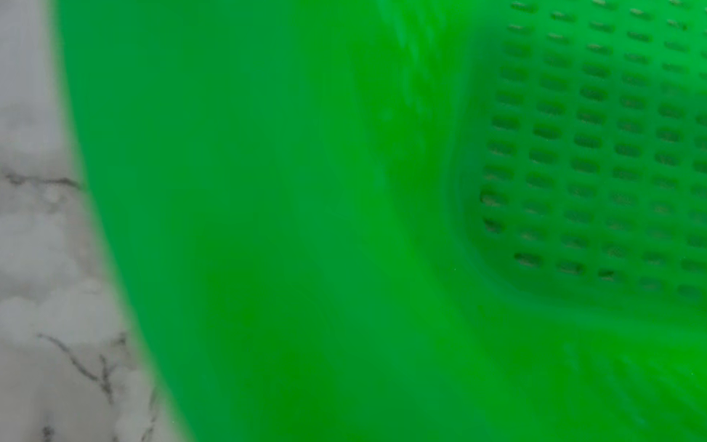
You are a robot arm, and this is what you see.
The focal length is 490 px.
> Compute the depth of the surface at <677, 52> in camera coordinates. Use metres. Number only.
0.138
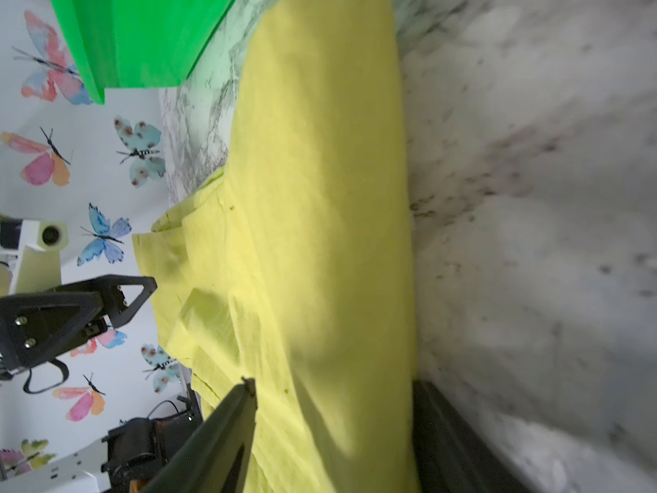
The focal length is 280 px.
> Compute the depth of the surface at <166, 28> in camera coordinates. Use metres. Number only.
0.205
